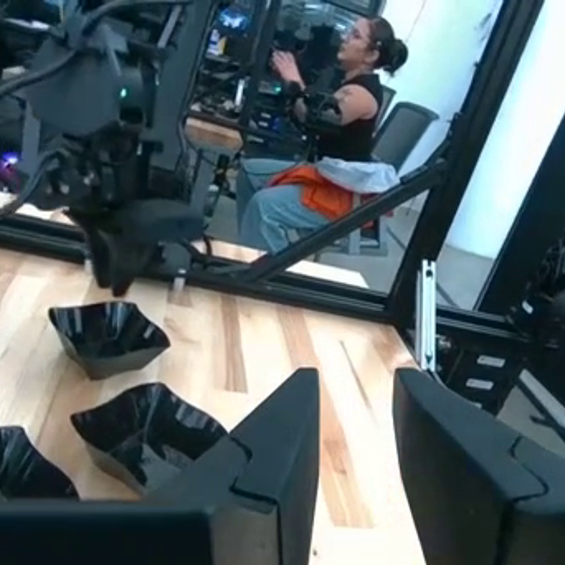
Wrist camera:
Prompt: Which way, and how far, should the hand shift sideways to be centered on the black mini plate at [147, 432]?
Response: Left 140 millimetres.

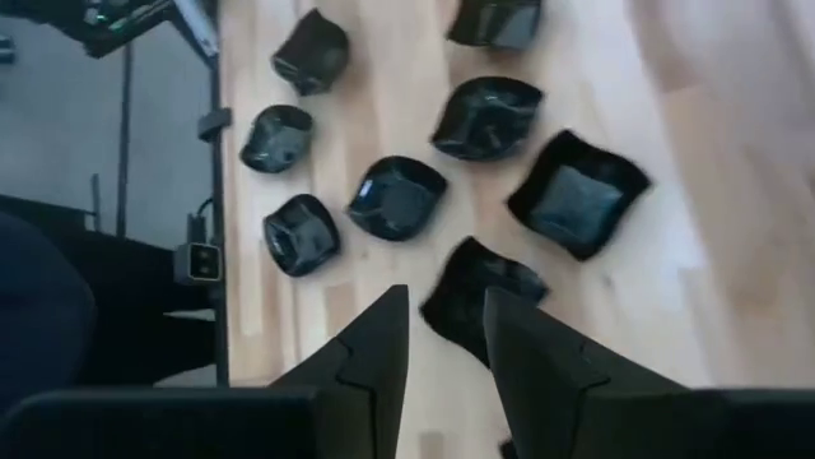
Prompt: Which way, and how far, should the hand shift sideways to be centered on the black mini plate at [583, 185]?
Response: Right 136 millimetres.

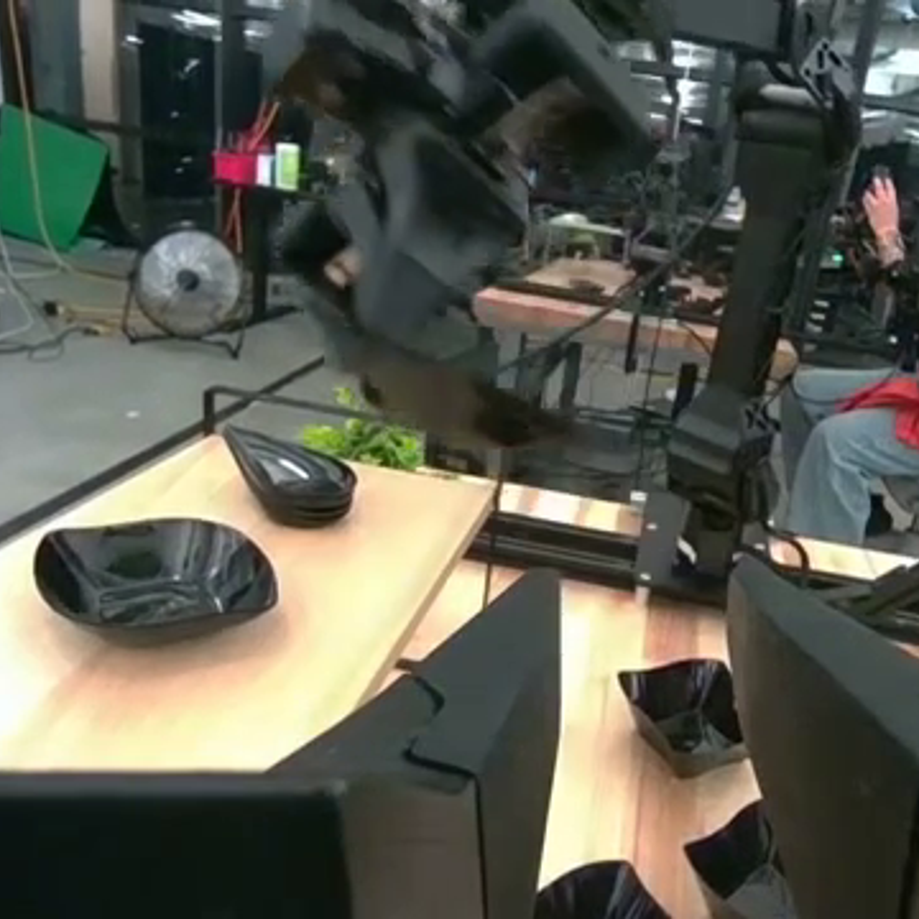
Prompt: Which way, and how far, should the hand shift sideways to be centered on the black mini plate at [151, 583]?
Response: Left 187 millimetres.

